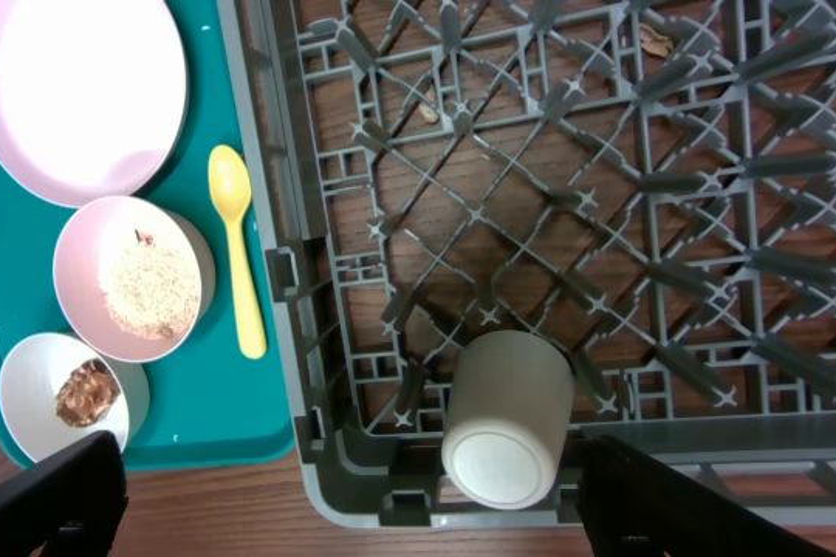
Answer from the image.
If I slice the image with a vertical cut through the gripper, which piece, left or right, would contain the white cup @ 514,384?
Answer:
right
If a tool sits on the left side of the white cup in the camera's view and pushes it sideways, will the white cup move away from the gripper?
Answer:
yes
If the camera pans left, will the teal tray @ 219,415 drift toward the middle of the frame?
Answer:
yes
Want the teal tray @ 219,415 closer to the image centre? Push it from which side, right or left?
Answer:
left
